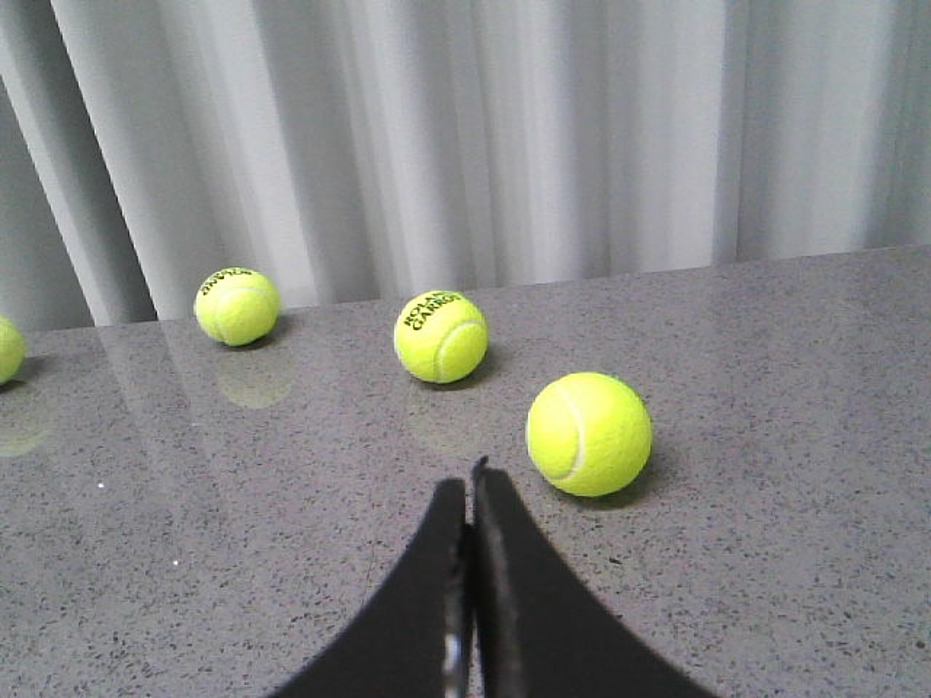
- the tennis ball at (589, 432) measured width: 6 centimeters
